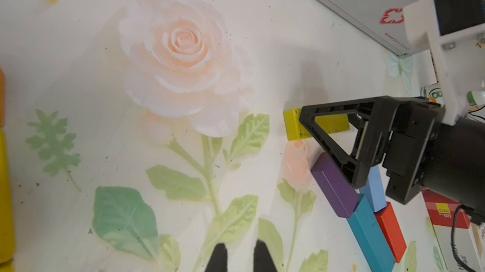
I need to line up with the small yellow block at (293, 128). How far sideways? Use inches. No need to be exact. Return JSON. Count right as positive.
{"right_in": 2}
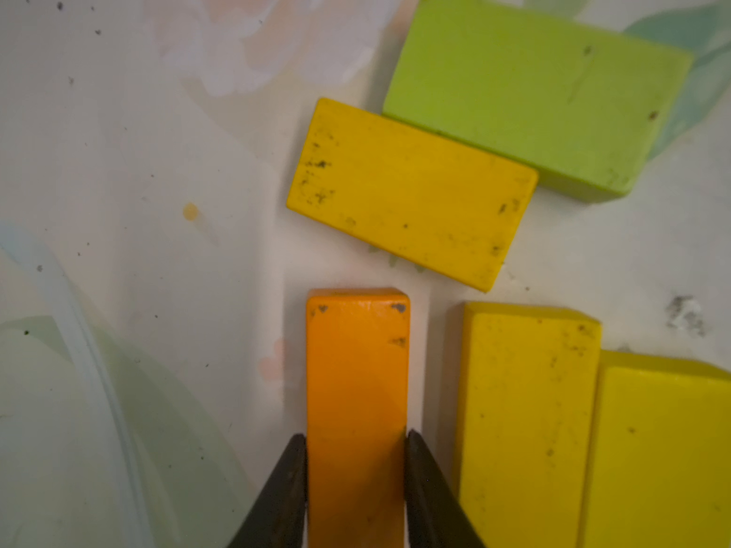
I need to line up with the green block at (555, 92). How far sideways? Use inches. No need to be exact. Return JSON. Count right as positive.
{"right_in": 2}
